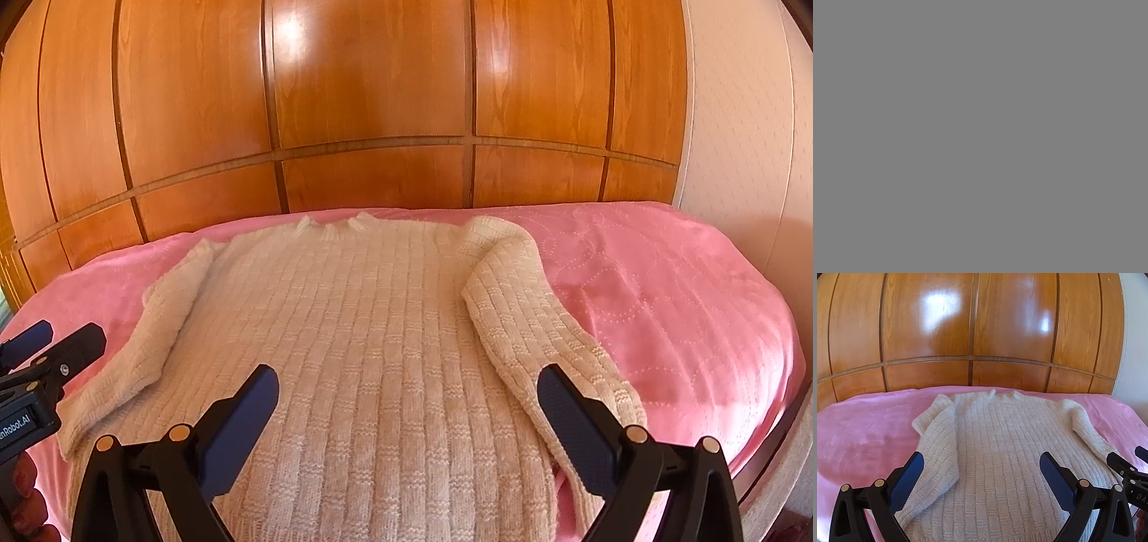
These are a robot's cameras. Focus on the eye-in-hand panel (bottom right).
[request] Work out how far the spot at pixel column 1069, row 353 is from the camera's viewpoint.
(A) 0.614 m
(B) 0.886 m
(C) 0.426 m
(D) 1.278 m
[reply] (A)
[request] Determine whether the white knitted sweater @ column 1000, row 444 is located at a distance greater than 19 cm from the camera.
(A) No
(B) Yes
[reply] (B)
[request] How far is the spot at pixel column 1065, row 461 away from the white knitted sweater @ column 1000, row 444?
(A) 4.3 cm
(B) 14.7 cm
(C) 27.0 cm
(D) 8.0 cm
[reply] (B)
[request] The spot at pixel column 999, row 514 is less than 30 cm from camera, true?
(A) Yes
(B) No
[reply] (A)
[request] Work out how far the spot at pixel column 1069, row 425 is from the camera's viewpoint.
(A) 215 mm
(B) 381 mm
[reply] (B)
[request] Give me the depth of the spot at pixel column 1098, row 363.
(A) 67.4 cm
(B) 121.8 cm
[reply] (A)
